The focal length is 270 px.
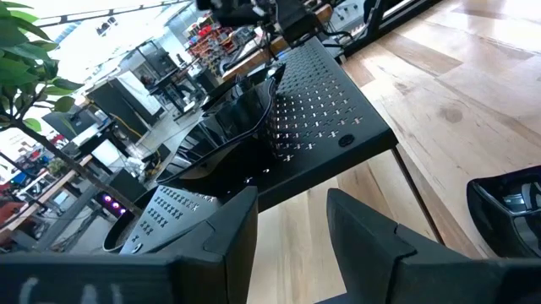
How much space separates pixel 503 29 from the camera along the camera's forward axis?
0.398 m

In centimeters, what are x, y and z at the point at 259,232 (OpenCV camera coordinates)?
(-1.7, 10.7, 37.4)

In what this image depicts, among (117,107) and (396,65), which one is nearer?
(396,65)

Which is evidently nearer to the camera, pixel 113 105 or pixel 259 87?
pixel 259 87

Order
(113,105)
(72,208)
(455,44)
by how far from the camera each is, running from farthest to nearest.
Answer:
(113,105) → (72,208) → (455,44)

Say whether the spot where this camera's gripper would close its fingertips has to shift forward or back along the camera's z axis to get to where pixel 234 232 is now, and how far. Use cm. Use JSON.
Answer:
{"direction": "back", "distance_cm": 4.2}

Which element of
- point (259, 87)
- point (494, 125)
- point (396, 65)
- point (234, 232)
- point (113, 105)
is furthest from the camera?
point (113, 105)

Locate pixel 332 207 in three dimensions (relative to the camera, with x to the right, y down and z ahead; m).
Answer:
(0.022, 0.019, 0.098)

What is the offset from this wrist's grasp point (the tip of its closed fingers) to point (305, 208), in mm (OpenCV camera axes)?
(33, 51, 247)

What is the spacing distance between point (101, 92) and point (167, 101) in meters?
1.083

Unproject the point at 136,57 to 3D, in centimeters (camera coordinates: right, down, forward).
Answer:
(-235.6, -167.1, 470.6)

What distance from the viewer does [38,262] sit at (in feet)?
0.112

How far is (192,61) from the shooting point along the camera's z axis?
4.891 metres

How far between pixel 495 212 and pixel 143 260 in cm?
25.0

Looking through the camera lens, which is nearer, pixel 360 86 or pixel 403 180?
pixel 403 180

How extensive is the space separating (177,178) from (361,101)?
5.26 inches

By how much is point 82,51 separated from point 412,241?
5561mm

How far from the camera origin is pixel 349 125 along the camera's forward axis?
171 millimetres

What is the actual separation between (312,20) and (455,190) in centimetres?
52.9

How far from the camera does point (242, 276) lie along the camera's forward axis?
0.251 feet

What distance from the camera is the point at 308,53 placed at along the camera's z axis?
369 mm

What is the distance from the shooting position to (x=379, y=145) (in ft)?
0.491

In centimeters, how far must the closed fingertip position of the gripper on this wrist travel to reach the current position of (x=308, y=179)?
5.4

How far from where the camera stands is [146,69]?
480.6 cm

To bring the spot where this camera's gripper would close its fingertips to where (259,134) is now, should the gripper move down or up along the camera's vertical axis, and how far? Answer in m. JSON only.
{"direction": "up", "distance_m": 0.031}

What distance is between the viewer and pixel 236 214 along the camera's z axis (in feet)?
0.259

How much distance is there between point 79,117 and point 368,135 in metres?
5.515
